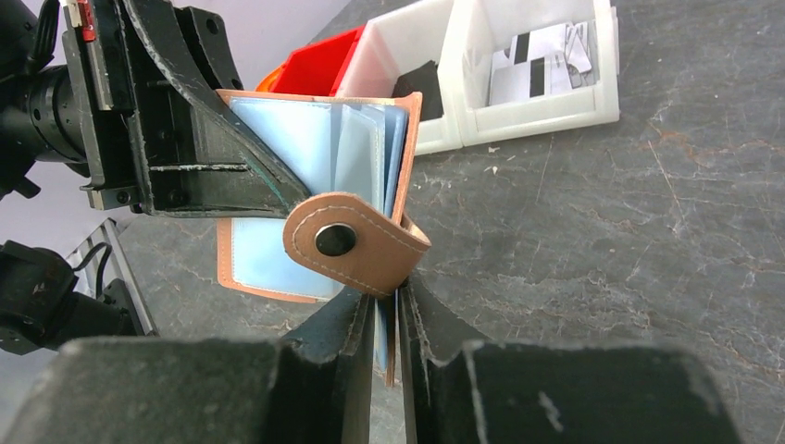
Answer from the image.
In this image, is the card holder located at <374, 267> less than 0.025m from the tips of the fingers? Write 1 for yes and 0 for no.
0

